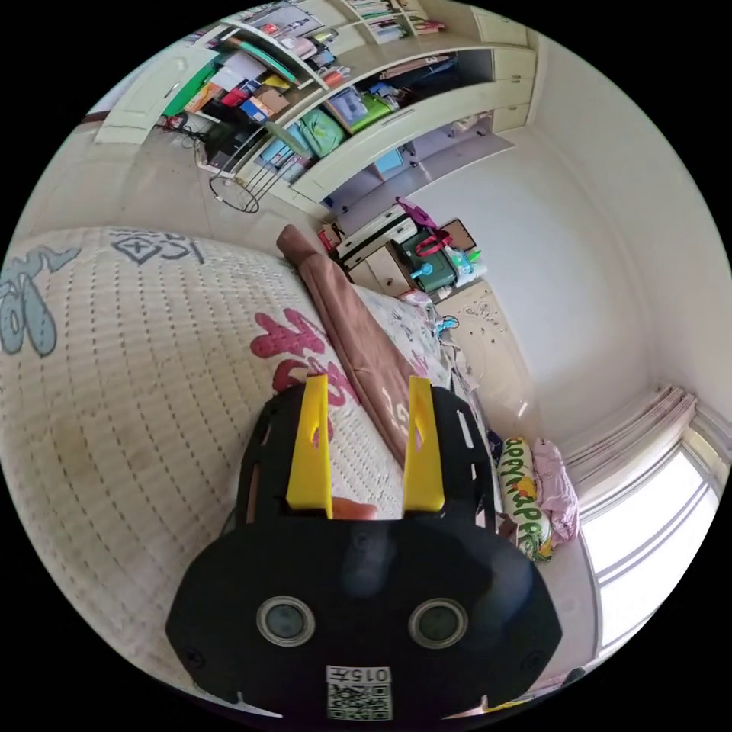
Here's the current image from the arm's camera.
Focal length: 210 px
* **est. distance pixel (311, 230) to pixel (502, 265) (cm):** 230
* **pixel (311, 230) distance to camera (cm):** 214
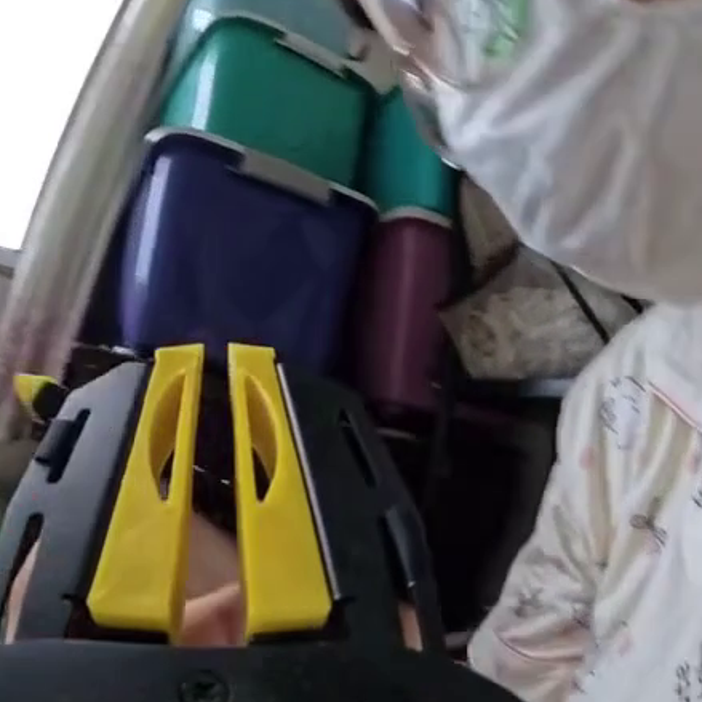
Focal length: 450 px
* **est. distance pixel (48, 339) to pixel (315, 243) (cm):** 81
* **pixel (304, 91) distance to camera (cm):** 108
